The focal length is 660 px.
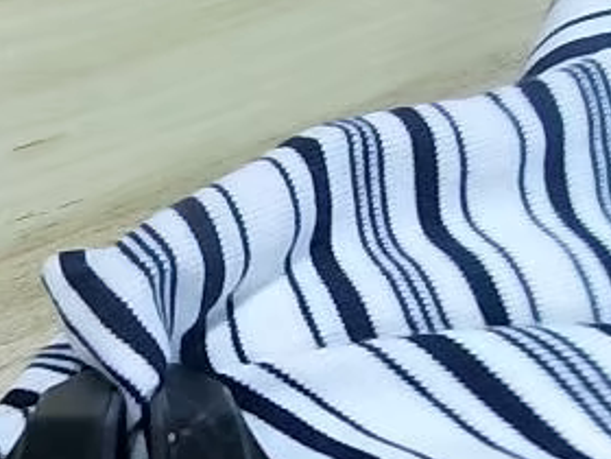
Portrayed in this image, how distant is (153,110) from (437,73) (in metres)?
0.068

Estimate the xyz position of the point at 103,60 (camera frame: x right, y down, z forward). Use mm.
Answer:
(-44, -37, 148)

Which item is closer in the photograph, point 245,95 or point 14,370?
point 14,370

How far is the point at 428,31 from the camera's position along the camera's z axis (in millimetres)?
182

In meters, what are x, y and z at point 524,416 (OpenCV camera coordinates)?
(0.031, 0.027, 0.101)

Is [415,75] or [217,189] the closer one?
[217,189]

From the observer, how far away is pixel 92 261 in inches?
3.90

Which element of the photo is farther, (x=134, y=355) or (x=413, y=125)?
(x=413, y=125)

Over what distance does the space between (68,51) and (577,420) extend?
4.76 inches

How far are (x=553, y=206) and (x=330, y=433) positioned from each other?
0.066 m

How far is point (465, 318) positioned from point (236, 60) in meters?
0.080

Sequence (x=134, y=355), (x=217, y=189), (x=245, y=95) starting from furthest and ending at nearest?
(x=245, y=95), (x=217, y=189), (x=134, y=355)

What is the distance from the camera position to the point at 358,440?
92 mm

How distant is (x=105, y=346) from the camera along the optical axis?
8.7 cm

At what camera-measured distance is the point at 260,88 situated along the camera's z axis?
0.153m

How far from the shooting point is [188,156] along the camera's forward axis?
13.3 cm

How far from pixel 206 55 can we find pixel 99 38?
0.024m

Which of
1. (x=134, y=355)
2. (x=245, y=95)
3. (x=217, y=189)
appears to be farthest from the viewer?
(x=245, y=95)

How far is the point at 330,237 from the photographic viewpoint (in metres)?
0.118

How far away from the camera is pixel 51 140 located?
129mm

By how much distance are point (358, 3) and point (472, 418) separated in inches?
4.69

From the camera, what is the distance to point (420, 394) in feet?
0.329

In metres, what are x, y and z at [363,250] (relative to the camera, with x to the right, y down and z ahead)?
(0.009, 0.004, 0.118)
